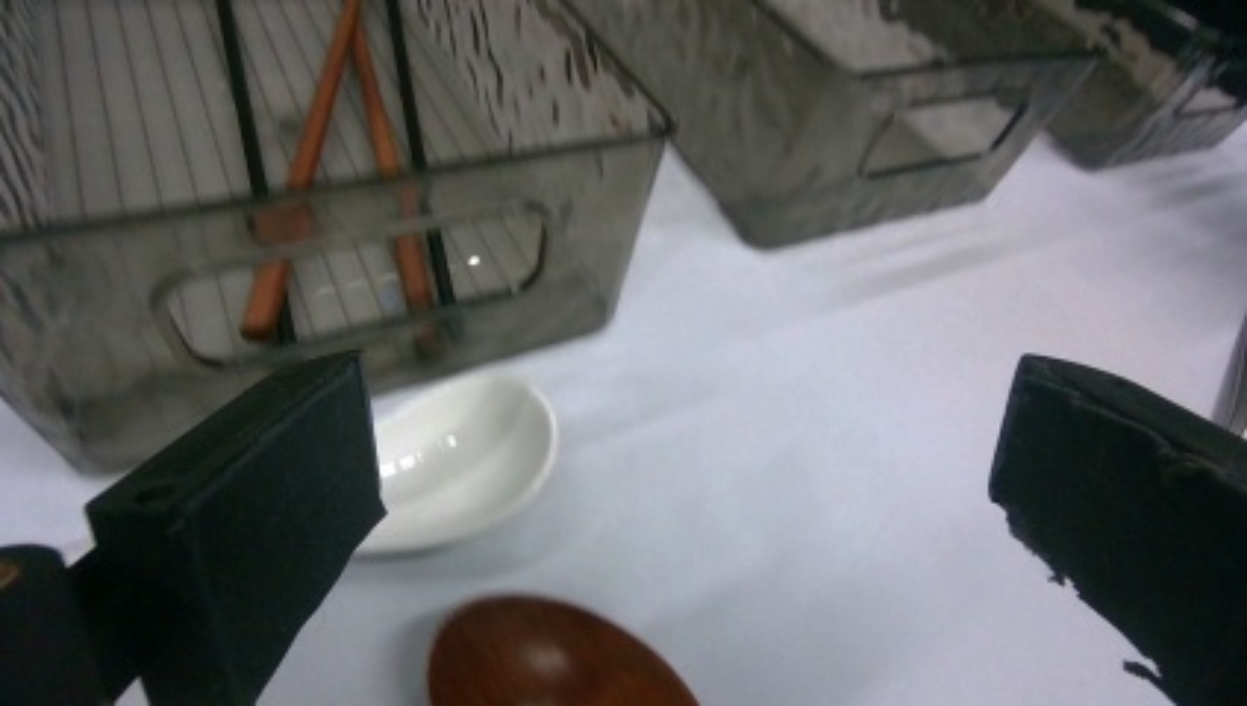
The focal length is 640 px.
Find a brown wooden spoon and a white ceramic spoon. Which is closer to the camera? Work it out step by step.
Brown wooden spoon: pixel (554, 660), depth ≈ 13.4 cm
White ceramic spoon: pixel (460, 457), depth ≈ 16.3 cm
Compare the depths: 13.4 < 16.3
Closer: brown wooden spoon
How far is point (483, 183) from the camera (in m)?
0.137
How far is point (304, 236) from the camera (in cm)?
12.5
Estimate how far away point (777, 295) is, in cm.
24.2
